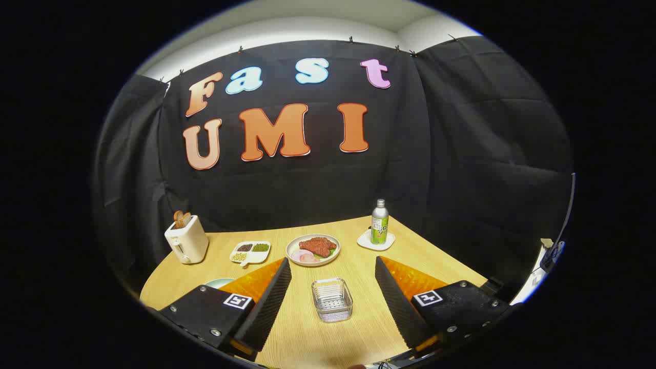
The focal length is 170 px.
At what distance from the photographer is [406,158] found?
0.849 meters

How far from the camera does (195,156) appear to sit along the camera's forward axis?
62.7cm

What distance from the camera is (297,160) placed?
756 millimetres

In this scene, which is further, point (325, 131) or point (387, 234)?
point (325, 131)

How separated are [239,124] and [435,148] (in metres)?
1.038

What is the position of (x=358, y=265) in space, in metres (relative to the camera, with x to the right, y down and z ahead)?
(0.081, 0.264, 0.469)

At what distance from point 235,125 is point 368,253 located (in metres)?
0.840

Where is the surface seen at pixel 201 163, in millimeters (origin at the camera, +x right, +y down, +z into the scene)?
(-655, -162, 649)

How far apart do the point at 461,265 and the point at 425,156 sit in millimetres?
717

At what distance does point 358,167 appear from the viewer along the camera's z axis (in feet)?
2.711

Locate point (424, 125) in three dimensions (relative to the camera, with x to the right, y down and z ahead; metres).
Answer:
(0.530, -0.437, 0.796)

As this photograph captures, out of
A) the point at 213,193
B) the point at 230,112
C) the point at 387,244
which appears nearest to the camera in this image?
the point at 387,244

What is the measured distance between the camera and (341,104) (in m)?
0.718

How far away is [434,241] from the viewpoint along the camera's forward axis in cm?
85.9

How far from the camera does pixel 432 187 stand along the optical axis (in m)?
0.867

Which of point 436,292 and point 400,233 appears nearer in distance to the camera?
point 436,292

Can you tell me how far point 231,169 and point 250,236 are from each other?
376 mm

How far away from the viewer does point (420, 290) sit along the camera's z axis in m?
0.077

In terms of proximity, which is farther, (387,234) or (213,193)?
(213,193)

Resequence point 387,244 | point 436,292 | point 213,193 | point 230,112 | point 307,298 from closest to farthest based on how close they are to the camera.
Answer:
point 436,292 → point 307,298 → point 387,244 → point 230,112 → point 213,193

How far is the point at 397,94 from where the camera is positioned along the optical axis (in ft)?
2.482

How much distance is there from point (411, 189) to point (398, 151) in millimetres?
259

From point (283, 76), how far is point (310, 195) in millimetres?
718
